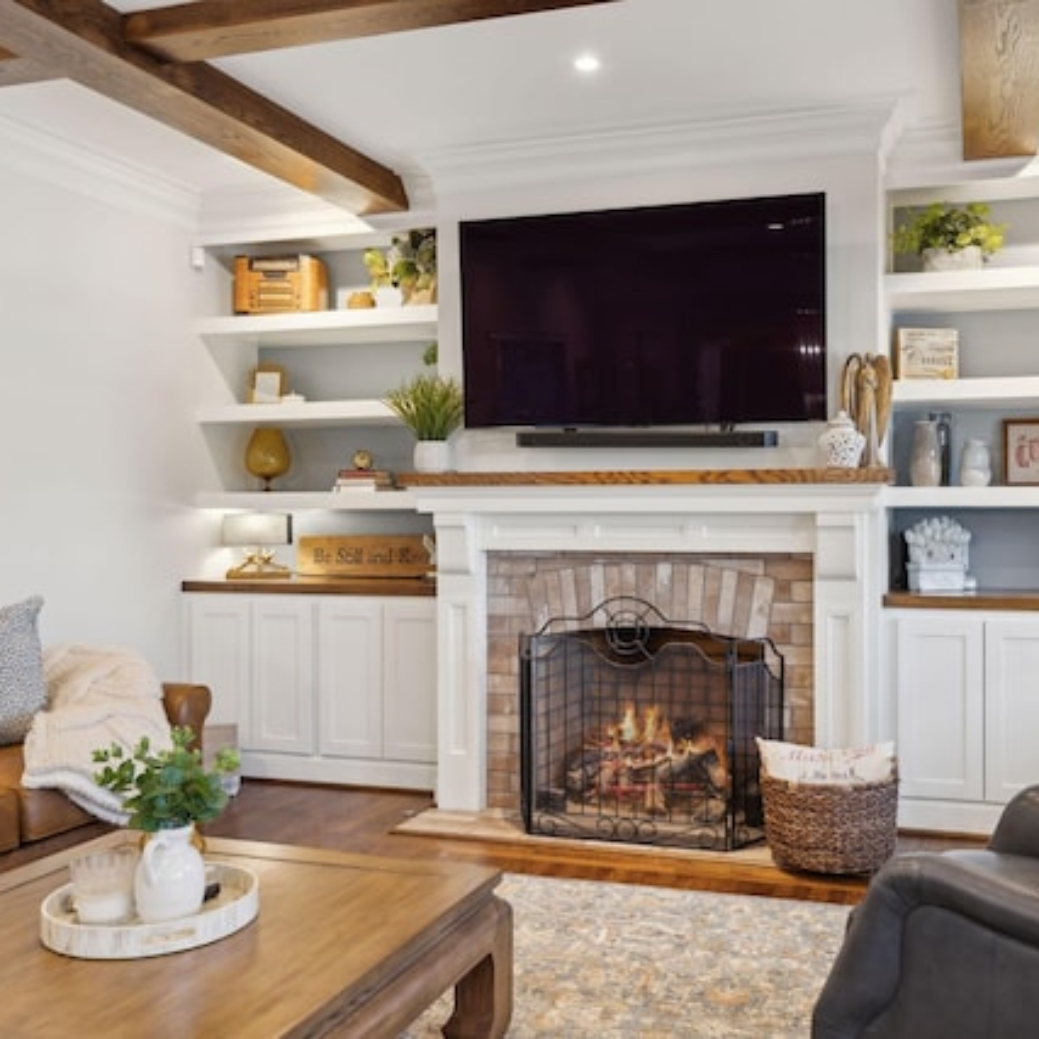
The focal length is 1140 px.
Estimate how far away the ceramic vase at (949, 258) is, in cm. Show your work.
Endpoints: (921, 261), (984, 257)
Physical size ≈ 23.1 cm
Size in pixels = √((984 − 921)² + (261 − 257)²) = 63 px
Depth = focal length × physical size ÷ size in pixels = 1140 × 23.1 ÷ 63 = 418.0 cm
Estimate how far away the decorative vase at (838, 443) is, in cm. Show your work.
Endpoints: (841, 410), (841, 468)
Physical size ≈ 19.4 cm
Size in pixels = 468 − 410 = 58 px
Depth = focal length × physical size ÷ size in pixels = 1140 × 19.4 ÷ 58 = 381.3 cm
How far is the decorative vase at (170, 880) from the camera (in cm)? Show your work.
Endpoints: (169, 828), (169, 921)
Physical size ≈ 17.1 cm
Size in pixels = 921 − 828 = 93 px
Depth = focal length × physical size ÷ size in pixels = 1140 × 17.1 ÷ 93 = 209.6 cm
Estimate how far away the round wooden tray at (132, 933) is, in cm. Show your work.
Endpoints: (38, 930), (260, 900)
Physical size ≈ 39.7 cm
Size in pixels = √((260 − 38)² + (930 − 900)²) = 224 px
Depth = focal length × physical size ÷ size in pixels = 1140 × 39.7 ÷ 224 = 202.0 cm
